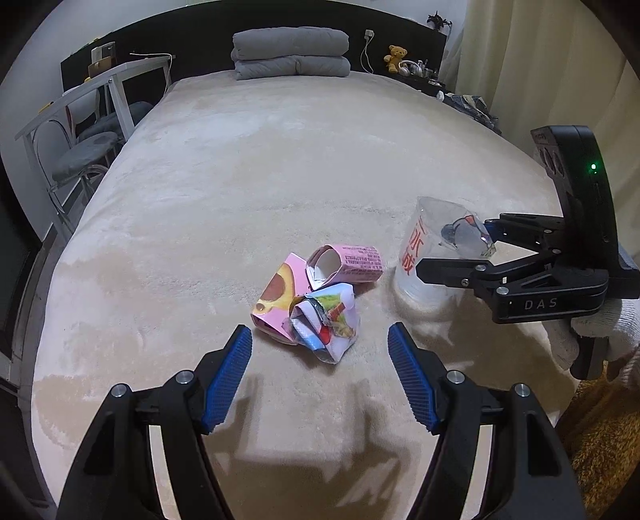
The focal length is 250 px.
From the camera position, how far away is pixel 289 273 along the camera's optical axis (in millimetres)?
185

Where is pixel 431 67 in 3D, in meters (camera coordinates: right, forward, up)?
(0.937, 1.436, 1.708)

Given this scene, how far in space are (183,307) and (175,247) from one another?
6.8 cm

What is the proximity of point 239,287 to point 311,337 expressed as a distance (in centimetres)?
8.5

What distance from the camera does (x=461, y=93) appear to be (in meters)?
1.315

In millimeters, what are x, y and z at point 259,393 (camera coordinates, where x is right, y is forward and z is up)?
(-43, 152, -87)

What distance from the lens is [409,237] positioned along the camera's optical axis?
0.179 metres

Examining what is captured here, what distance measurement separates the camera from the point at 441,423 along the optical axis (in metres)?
0.059

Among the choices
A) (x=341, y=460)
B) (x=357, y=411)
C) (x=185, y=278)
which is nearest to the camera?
(x=341, y=460)

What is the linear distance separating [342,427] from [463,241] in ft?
0.510

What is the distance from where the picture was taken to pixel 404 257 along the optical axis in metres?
0.190

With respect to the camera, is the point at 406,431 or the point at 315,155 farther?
the point at 315,155

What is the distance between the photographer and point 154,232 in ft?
0.723

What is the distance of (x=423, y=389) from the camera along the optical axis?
7.4cm

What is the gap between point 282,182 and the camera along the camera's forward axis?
0.977 feet

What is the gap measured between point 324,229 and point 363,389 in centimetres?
15.8

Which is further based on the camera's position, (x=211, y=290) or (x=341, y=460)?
(x=211, y=290)

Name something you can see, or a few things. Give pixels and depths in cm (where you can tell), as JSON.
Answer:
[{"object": "flattened pink carton", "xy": [276, 296], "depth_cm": 17.2}, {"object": "white table", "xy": [100, 83]}, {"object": "dark headboard", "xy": [199, 36]}, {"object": "beige bed cover", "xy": [279, 180], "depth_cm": 30.1}, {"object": "crumpled colourful wrapper", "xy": [326, 324], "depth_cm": 15.0}, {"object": "teddy bear", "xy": [395, 55]}]
